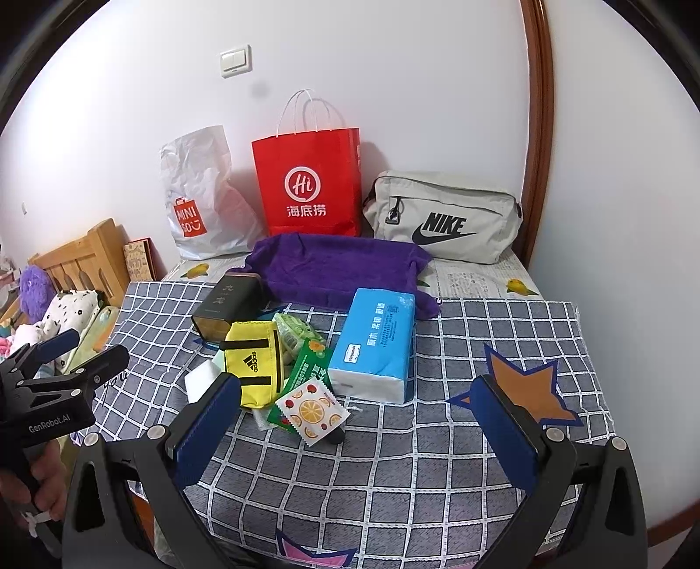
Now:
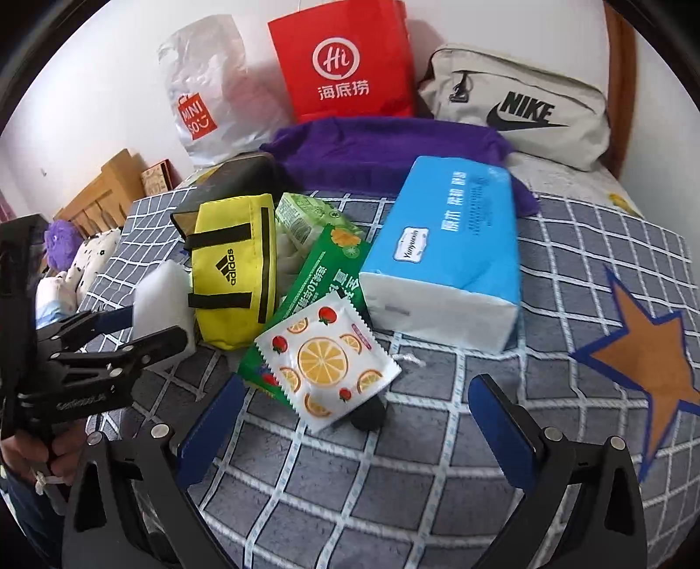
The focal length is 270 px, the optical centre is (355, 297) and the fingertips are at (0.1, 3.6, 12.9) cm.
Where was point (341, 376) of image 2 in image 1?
[321, 418]
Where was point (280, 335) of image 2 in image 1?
[289, 399]
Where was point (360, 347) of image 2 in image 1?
[329, 404]
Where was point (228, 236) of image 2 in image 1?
[252, 344]
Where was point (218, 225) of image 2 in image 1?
[245, 338]
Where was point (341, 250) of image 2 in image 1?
[315, 353]
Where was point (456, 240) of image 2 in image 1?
[374, 350]
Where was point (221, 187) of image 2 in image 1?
[230, 302]
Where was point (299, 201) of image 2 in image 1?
[286, 320]
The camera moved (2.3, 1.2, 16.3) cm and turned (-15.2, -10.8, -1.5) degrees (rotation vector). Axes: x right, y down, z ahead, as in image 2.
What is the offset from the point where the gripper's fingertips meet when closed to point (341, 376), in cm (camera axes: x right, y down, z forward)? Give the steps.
In image 1: (321, 418)
Lens distortion: too large to triangulate
Depth ≈ 14.4 cm
Right of the camera = (x − centre x) × depth / focal length = (341 − 355) × 14.4 / 270 = -0.7 cm
Down from the camera = (y − centre y) × depth / focal length = (376 − 297) × 14.4 / 270 = 4.2 cm
Offset = (right, down, depth) − fingertips = (-0.7, 4.2, 14.4) − (0.1, 3.6, 12.9) = (-0.8, 0.6, 1.5) cm
Is that point where the fingertips would close? maybe
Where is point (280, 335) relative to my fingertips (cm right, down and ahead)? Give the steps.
In image 1: (289, 399)
Lens distortion: too large to triangulate
Depth ≈ 15.1 cm
Right of the camera = (x − centre x) × depth / focal length = (280 − 355) × 15.1 / 270 = -4.2 cm
Down from the camera = (y − centre y) × depth / focal length = (335 − 297) × 15.1 / 270 = 2.1 cm
Offset = (right, down, depth) − fingertips = (-4.2, 2.1, 15.1) − (0.1, 3.6, 12.9) = (-4.3, -1.5, 2.2) cm
Is that point where the fingertips would close? no
